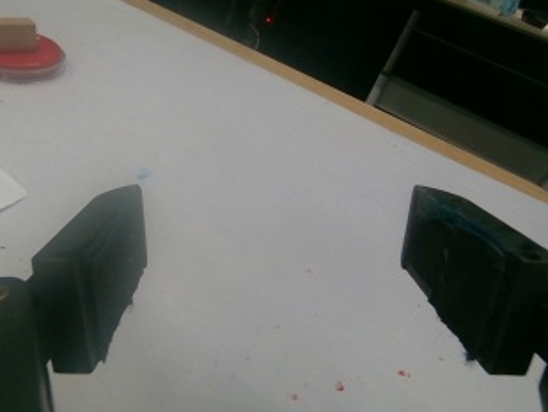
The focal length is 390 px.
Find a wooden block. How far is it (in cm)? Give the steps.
Position in the image: (11, 31)
Edges: (10, 18), (10, 50)
Size in the image = 50 - 18 = 32 px
Physical size ≈ 2.5 cm
Distance from the camera = focal length * physical size / size in the image = 390 * 2.5 / 32 = 30.5 cm
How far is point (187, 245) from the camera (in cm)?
23.2
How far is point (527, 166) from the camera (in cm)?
150.5
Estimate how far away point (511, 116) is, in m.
1.469
